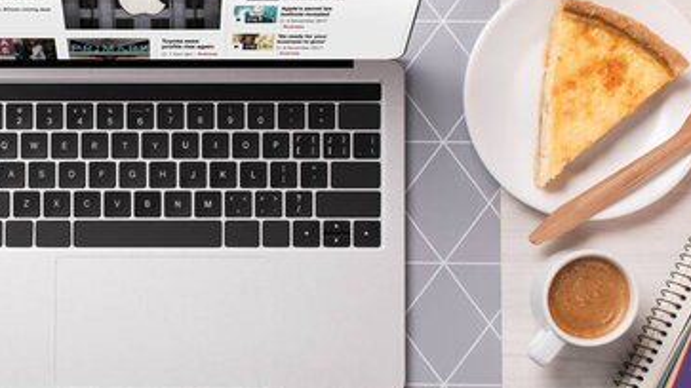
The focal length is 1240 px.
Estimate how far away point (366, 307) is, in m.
0.779
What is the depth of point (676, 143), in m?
0.769
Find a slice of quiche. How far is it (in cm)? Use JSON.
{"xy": [594, 78], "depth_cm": 77.9}
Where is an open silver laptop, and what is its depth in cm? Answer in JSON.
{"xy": [160, 134], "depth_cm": 78.0}
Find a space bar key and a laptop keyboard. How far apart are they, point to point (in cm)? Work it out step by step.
Space bar key: at (147, 234), depth ≈ 77.6 cm
Laptop keyboard: at (160, 166), depth ≈ 77.7 cm
Gap in the image plane ≈ 4.4 cm
Depth gap = 77.7 - 77.6 = 0.1 cm
Total distance = √(gap in the image plane² + depth gap²) = √(4.4² + 0.1²) = 4.4 cm
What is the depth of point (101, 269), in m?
0.778
